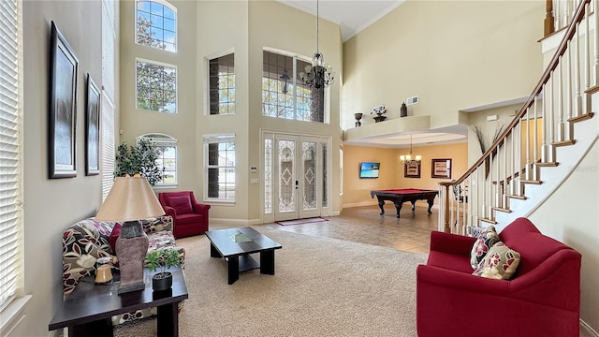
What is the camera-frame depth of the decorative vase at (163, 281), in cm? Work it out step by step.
Opposite edges: (151, 281), (172, 281)
True span across the line of sight ~ 14.0 cm
Span in the image = 172 - 151 = 21 px
Focal length ~ 260 px
Depth = focal length * true span / span in the image = 260 * 14.0 / 21 = 173.3 cm
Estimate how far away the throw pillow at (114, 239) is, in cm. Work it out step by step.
Opposite edges: (119, 223), (112, 254)
True span across the line of sight ~ 32.3 cm
Span in the image = sqrt((119 - 112)**2 + (254 - 223)**2) = 32 px
Depth = focal length * true span / span in the image = 260 * 32.3 / 32 = 262.4 cm
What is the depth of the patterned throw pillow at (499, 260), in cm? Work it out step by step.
Opposite edges: (502, 242), (480, 277)
True span across the line of sight ~ 29.8 cm
Span in the image = sqrt((502 - 480)**2 + (277 - 242)**2) = 41 px
Depth = focal length * true span / span in the image = 260 * 29.8 / 41 = 189.0 cm
